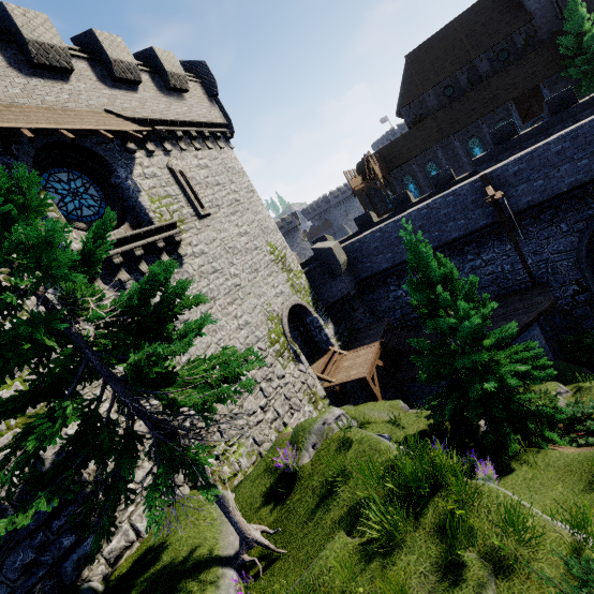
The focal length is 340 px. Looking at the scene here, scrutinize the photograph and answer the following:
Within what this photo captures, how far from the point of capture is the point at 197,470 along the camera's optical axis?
18.5 ft

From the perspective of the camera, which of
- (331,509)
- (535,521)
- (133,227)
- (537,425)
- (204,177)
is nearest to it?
(535,521)

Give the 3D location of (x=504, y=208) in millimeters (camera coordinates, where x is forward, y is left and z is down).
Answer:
(17944, -11076, -4750)

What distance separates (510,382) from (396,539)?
630 cm

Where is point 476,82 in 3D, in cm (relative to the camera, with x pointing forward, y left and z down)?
(3800, -2055, -2465)

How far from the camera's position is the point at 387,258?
847 inches

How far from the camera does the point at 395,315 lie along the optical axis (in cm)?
2342

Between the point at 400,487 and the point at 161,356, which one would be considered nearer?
the point at 161,356

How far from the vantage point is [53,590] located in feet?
22.6

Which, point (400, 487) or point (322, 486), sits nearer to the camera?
point (400, 487)

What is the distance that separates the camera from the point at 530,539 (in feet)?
16.6

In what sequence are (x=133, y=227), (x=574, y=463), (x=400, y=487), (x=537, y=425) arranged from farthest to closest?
1. (x=133, y=227)
2. (x=537, y=425)
3. (x=574, y=463)
4. (x=400, y=487)

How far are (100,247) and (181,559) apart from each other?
253 inches

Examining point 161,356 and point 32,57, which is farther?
point 32,57

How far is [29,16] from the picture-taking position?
10722 millimetres

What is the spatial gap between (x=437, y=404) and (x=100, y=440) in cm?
1103

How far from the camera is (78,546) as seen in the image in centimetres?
748

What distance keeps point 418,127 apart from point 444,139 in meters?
3.92

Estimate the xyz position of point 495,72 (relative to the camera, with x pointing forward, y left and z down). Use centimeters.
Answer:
(3701, -2221, -2513)

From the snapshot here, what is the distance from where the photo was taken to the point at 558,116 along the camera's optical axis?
1826 cm

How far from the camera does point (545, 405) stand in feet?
36.0

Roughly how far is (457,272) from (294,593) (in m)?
9.05

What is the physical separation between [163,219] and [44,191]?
3991 mm
